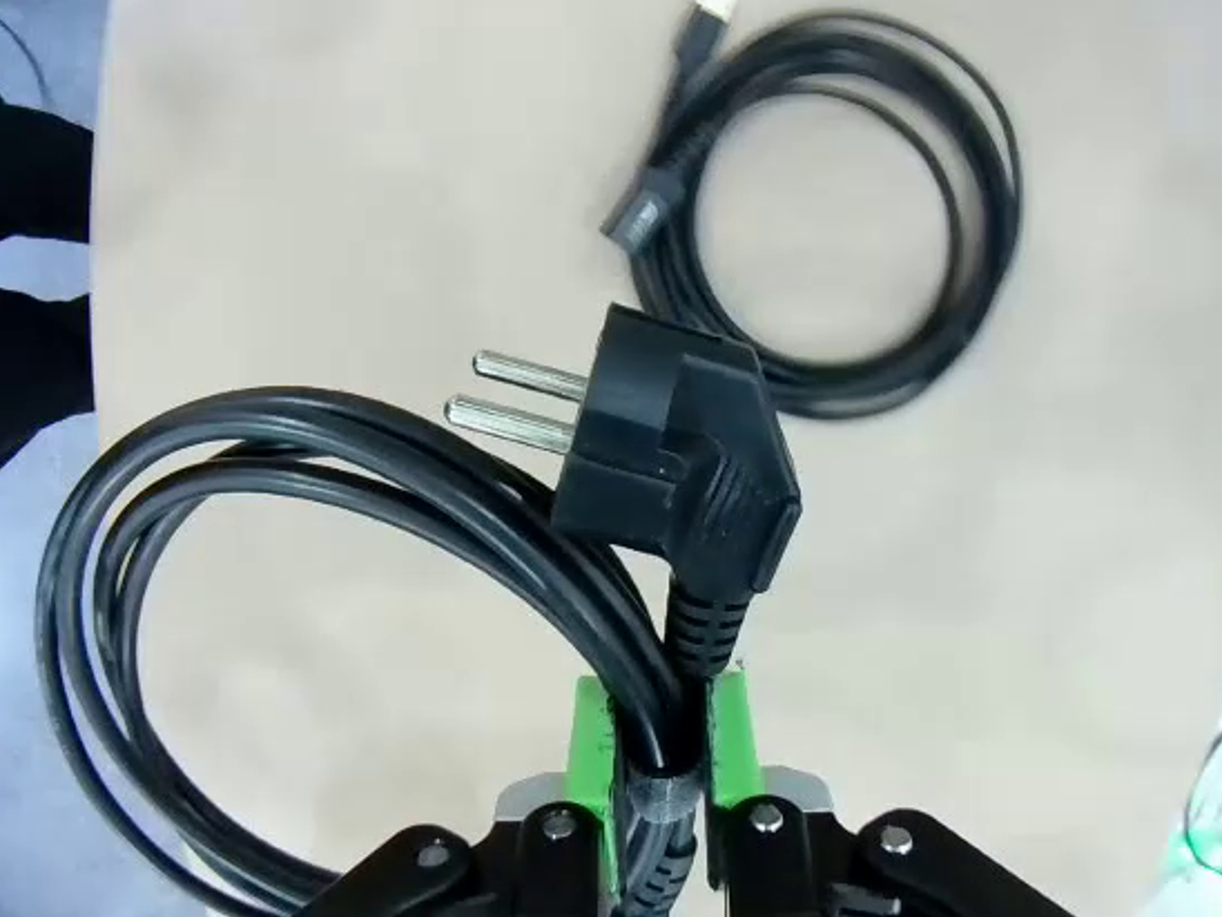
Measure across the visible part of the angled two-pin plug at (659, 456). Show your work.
Real size ≈ 3.4 cm
Edges: (576, 534), (757, 365)
Size in pixels = sqrt((757 - 576)^2 + (534 - 365)^2) = 248 px
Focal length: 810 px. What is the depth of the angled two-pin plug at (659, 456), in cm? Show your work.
Distance = focal length * real size / size in pixels = 810 * 3.4 / 248 = 11.1 cm
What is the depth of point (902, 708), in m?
0.364
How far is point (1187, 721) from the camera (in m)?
0.377
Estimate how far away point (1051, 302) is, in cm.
30.8
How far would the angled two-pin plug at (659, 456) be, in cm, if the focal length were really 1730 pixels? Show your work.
Distance = focal length * real size / size in pixels = 1730 * 3.4 / 248 = 23.7 cm
